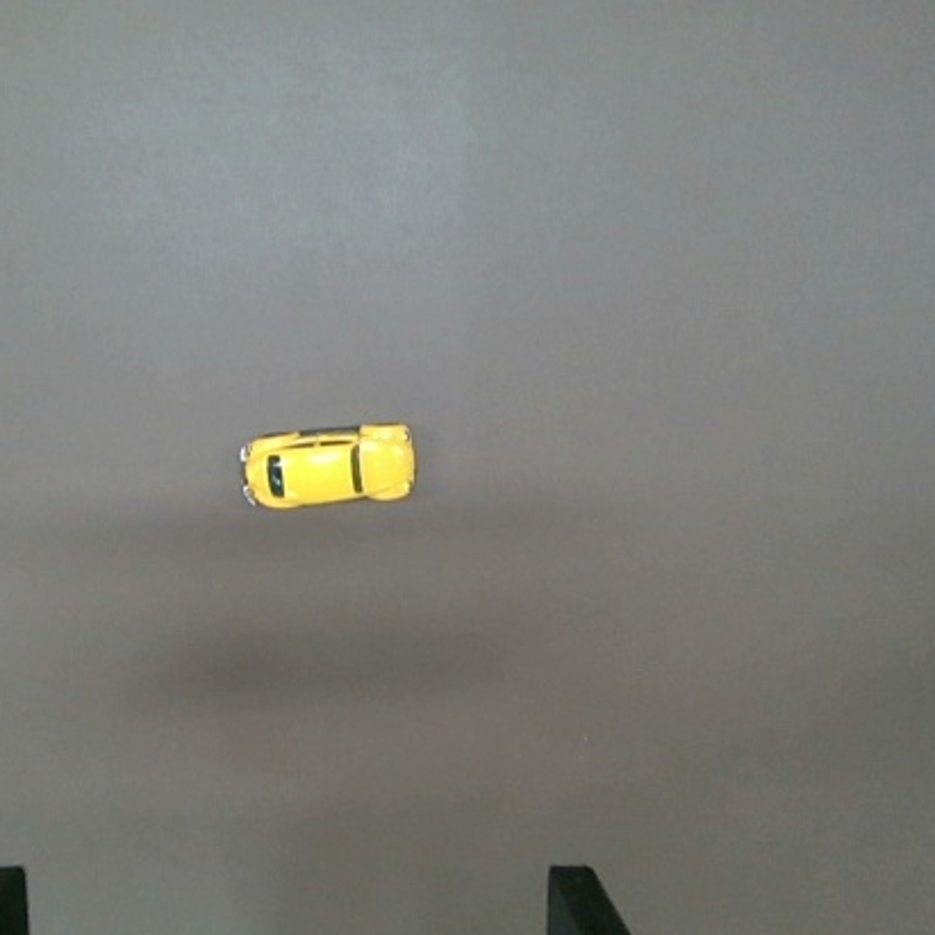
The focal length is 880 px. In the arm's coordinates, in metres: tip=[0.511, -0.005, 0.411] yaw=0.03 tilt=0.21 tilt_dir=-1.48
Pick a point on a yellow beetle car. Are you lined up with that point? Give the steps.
Yellow beetle car: pixel (331, 462)
Spot straight below the gripper: (319, 462)
Error right in the image ≈ 0.007 m
Error up in the image ≈ 0.000 m
Image right, in the arm's axes = (cos(yaw), sin(yaw)) = (cos(0.03), sin(0.03)) = (1.000, 0.030)
Image up, in the arm's axes = (-sin(yaw), cos(yaw)) = (-0.030, 1.000)
Move = error right * image right + error up * image up = 0.007 * (1.000, 0.030) + 0.000 * (-0.030, 1.000) = (0.007, 0.000) m
Target = tip + move = (0.511, -0.005) + (0.007, 0.000) = (0.518, -0.005) m
Length of the move = sqrt(0.007^2 + 0.000^2) = 0.007 m
Lined up (within 0.02 m)? 0.007 < 0.02, so yes
